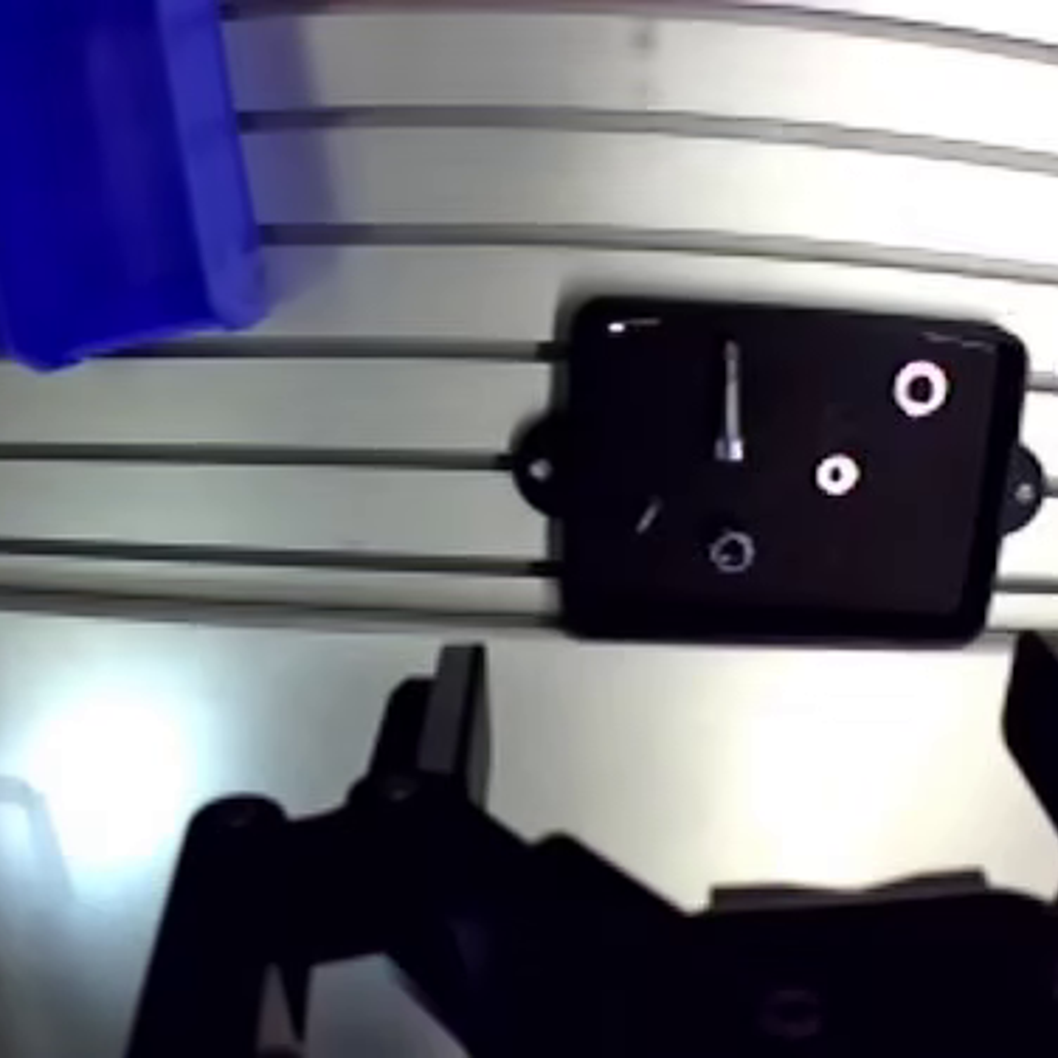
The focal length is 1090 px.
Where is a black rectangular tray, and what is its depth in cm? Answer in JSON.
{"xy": [935, 564], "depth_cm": 48.3}
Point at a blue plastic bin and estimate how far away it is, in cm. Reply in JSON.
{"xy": [94, 170], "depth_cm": 42.8}
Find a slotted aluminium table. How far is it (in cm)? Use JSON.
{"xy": [361, 521], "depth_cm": 48.8}
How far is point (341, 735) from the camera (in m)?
0.514
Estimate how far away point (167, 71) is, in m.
0.343
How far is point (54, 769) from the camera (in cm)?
53.0
